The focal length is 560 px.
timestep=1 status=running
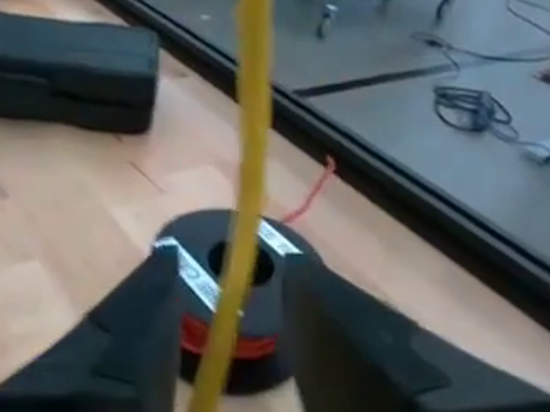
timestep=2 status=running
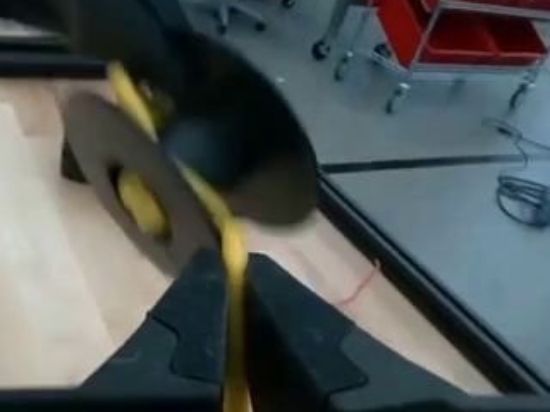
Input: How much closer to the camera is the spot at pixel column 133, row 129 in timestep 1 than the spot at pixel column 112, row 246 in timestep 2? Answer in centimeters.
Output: 6.0 cm
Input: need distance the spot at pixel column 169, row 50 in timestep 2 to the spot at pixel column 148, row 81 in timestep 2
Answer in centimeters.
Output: 1.1 cm
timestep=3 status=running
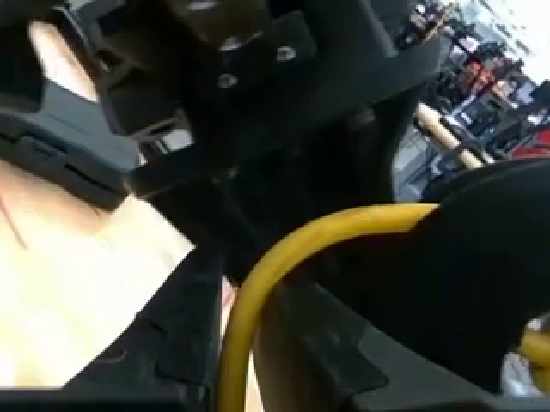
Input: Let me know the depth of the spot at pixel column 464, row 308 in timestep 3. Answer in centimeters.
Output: 10.8 cm
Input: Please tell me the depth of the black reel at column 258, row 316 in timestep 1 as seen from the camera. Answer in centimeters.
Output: 19.5 cm
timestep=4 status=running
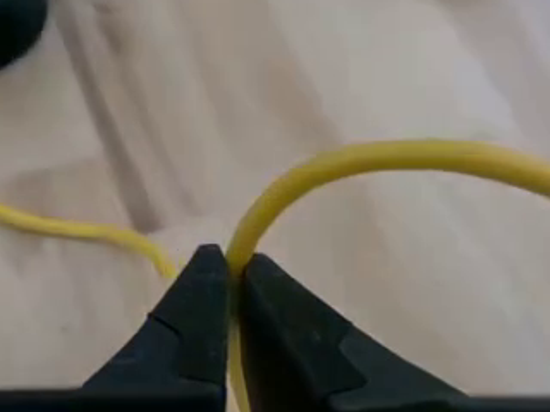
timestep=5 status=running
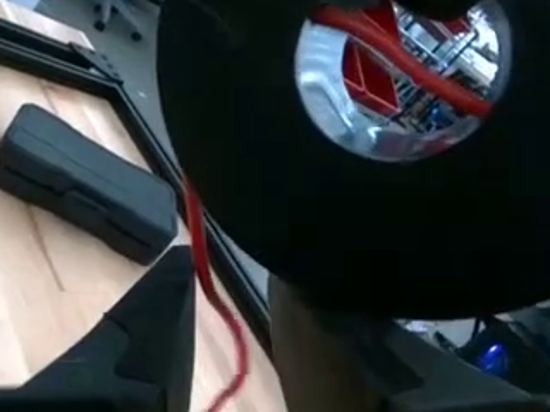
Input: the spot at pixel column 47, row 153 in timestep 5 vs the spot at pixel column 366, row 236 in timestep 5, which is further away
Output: the spot at pixel column 47, row 153 in timestep 5
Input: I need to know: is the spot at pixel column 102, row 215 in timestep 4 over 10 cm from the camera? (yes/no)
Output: yes
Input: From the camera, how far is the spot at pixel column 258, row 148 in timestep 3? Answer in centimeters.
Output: 9.7 cm
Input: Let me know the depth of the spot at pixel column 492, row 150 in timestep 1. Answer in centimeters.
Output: 226.6 cm
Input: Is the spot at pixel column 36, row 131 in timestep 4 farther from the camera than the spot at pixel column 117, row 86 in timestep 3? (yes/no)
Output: yes
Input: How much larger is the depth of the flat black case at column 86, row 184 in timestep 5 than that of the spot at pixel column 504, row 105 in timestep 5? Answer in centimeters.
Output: 33.7 cm
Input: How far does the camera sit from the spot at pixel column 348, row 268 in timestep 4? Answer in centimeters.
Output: 20.3 cm
